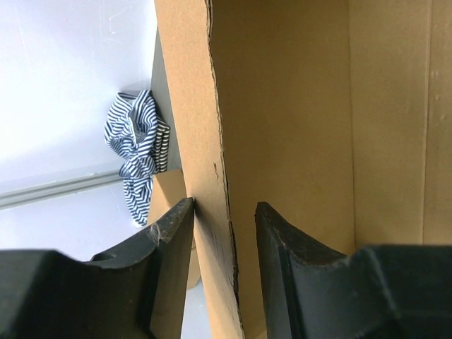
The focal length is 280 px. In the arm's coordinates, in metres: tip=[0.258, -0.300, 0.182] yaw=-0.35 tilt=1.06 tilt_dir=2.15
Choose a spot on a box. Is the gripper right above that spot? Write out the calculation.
Box: pixel (311, 104)
Spot straight below the gripper: (375, 157)
Offset right in the picture ~ -0.028 m
Offset up in the picture ~ 0.045 m
Picture right, in the arm's axes = (cos(yaw), sin(yaw)) = (cos(-0.35), sin(-0.35)) = (0.939, -0.343)
Picture up, in the arm's axes = (-sin(yaw), cos(yaw)) = (0.343, 0.939)
Move = offset right * picture right + offset up * picture up = -0.028 * (0.939, -0.343) + 0.045 * (0.343, 0.939) = (-0.011, 0.052) m
Goal = tip + move = (0.258, -0.300) + (-0.011, 0.052) = (0.247, -0.248) m
Length of the move = sqrt((-0.011)**2 + 0.052**2) = 0.053 m
Lined up (within 0.02 m)? 0.053 >= 0.02, so no
